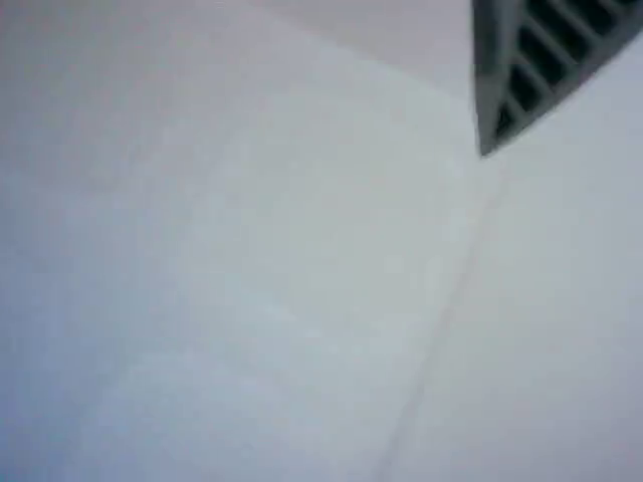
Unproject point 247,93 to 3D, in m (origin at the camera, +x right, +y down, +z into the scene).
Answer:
(-0.035, -0.070, 0.217)

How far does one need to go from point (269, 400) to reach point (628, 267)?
0.193 metres

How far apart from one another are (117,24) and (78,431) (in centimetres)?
21.5

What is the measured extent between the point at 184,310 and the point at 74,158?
0.306ft

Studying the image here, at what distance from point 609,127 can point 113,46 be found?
234 millimetres

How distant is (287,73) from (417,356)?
0.156 metres

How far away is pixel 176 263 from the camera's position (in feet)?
0.771

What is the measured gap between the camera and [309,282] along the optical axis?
0.233 m

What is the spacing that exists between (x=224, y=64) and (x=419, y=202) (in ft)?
0.373

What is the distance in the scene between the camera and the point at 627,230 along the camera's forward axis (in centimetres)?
21.8

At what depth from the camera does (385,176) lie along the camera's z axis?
0.725 ft

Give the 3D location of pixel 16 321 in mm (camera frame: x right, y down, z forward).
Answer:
(-164, 44, 245)

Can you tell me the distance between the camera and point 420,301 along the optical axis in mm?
231

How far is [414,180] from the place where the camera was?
22.0cm

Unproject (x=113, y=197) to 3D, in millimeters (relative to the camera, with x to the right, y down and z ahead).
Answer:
(-105, -22, 230)

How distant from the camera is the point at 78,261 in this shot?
0.237 m

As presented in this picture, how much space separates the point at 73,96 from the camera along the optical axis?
218mm

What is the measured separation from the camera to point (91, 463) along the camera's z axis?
0.257 meters
